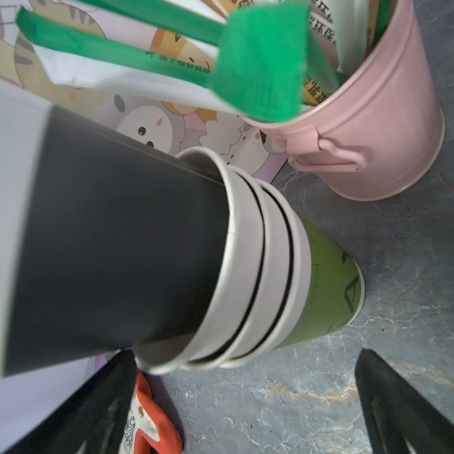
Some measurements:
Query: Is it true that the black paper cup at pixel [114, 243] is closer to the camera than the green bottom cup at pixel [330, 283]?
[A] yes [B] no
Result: A
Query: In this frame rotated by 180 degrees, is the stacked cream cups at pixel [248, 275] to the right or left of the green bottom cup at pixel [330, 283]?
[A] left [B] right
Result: B
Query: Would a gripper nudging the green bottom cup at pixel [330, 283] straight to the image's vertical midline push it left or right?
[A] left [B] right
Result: A
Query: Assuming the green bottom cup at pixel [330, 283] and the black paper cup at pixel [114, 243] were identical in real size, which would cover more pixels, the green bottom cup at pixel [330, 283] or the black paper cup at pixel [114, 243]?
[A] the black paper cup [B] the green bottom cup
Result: A
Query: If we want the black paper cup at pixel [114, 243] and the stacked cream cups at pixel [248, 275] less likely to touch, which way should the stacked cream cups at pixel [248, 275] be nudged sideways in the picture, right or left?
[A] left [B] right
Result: B
